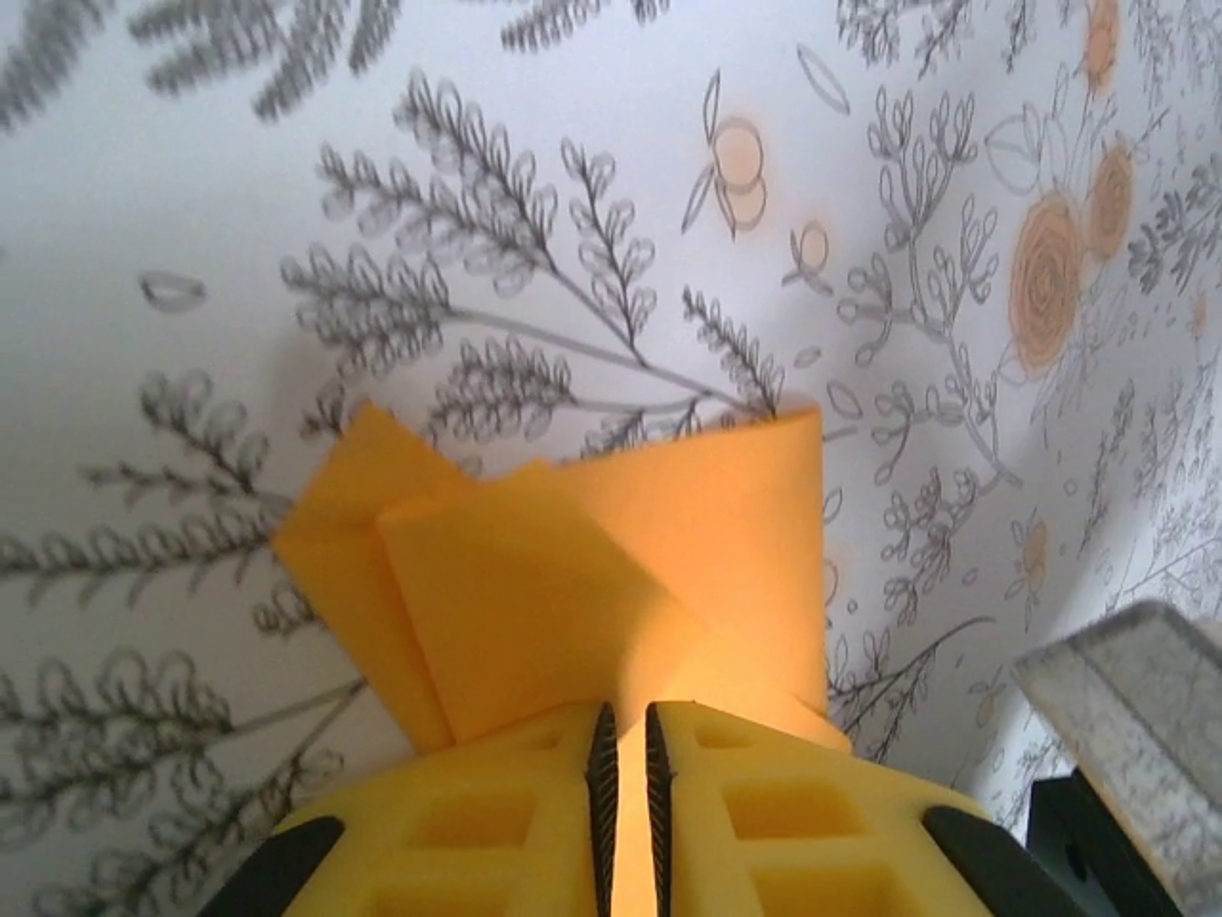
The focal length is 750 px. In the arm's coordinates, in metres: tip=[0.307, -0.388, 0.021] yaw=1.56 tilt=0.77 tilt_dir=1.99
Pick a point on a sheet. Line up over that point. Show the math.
Sheet: pixel (573, 574)
Where the gripper would land: (622, 726)
Gap right in the image ≈ -0.007 m
Gap up in the image ≈ 0.022 m
Image right, in the arm's axes = (cos(yaw), sin(yaw)) = (cos(1.56), sin(1.56)) = (0.011, 1.000)
Image up, in the arm's axes = (-sin(yaw), cos(yaw)) = (-1.000, 0.011)
Move = gap right × image right + gap up × image up = -0.007 × (0.011, 1.000) + 0.022 × (-1.000, 0.011) = (-0.022, -0.007) m
New position = tip + move = (0.307, -0.388) + (-0.022, -0.007) = (0.285, -0.395) m
Distance to move = √((-0.022)² + (-0.007)²) = 0.023 m
Lined up before moving (within 0.02 m)? 0.023 ≥ 0.02, so no
